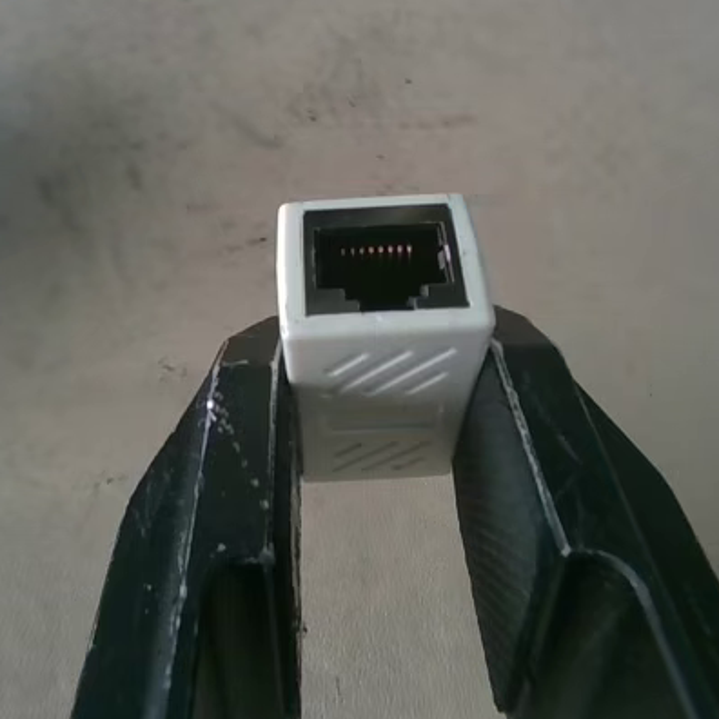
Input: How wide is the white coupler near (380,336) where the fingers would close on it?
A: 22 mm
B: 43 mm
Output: A
